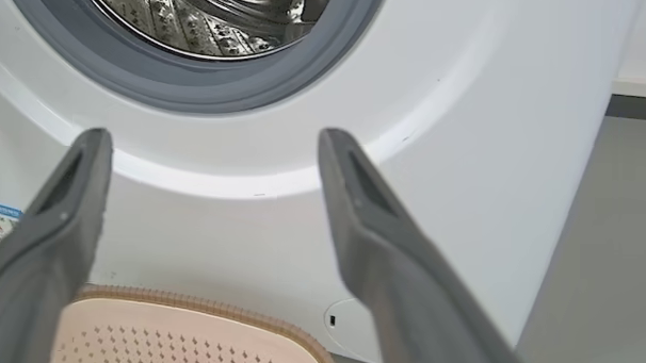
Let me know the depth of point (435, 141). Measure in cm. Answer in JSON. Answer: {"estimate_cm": 40.0}
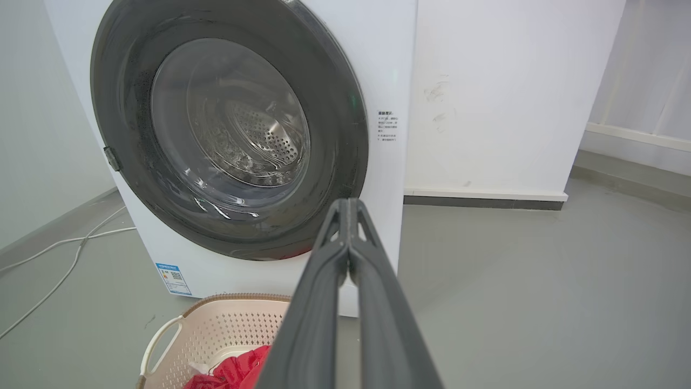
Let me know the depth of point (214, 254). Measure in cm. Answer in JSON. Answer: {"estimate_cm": 61.8}
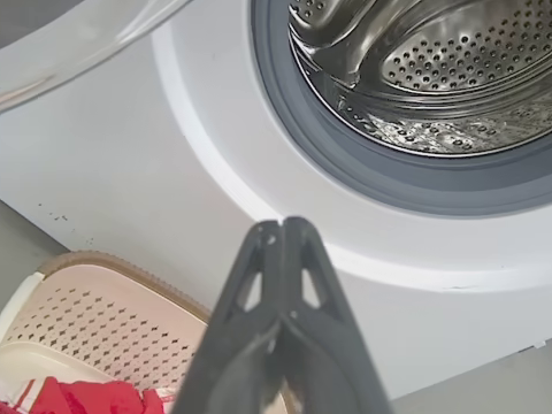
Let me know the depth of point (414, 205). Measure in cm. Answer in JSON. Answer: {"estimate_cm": 51.8}
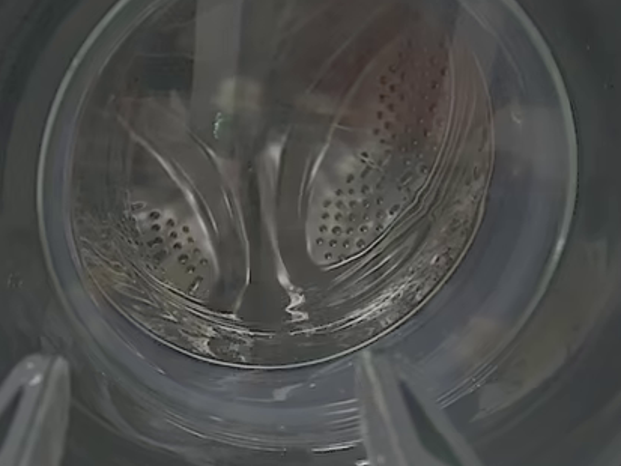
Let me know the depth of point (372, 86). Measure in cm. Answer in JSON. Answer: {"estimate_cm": 45.3}
